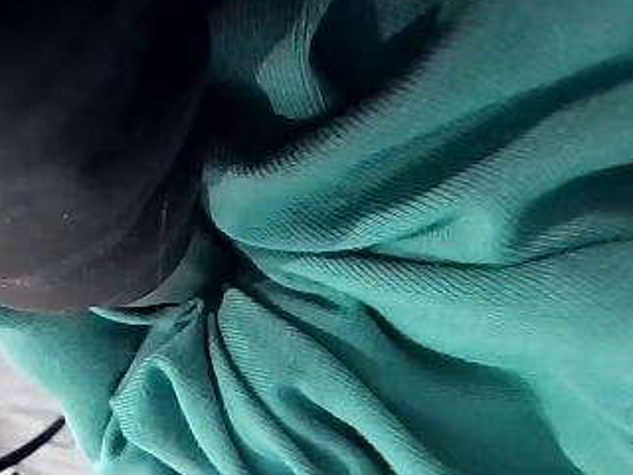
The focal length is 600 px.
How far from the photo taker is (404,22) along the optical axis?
0.227 ft

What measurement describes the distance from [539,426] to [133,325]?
67 millimetres

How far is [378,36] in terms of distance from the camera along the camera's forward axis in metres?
0.07

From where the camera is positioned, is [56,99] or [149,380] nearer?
[56,99]

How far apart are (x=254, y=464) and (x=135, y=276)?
0.05 metres

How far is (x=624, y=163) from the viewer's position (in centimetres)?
7.4

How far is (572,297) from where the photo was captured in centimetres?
7.5

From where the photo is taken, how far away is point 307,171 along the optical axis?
72mm

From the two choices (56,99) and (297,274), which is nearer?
(56,99)

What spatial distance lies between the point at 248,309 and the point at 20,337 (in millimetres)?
40

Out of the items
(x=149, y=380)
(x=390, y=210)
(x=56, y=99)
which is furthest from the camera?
(x=149, y=380)

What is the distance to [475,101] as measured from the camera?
0.228 feet

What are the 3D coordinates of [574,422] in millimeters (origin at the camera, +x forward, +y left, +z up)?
(89, -35, -26)

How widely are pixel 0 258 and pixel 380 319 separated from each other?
2.12 inches

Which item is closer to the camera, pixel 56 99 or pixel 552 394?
pixel 56 99

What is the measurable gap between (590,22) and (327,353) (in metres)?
0.05

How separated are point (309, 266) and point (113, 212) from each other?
0.03 metres

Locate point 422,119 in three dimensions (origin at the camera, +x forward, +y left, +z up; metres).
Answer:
(0.069, -0.011, 0.013)

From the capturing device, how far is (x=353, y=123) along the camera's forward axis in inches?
2.74

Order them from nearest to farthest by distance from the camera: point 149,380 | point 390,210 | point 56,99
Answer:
1. point 56,99
2. point 390,210
3. point 149,380

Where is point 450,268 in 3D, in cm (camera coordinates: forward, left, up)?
(8.0, -1.6, -0.4)

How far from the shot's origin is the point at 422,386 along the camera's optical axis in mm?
92

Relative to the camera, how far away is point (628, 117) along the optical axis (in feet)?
0.23
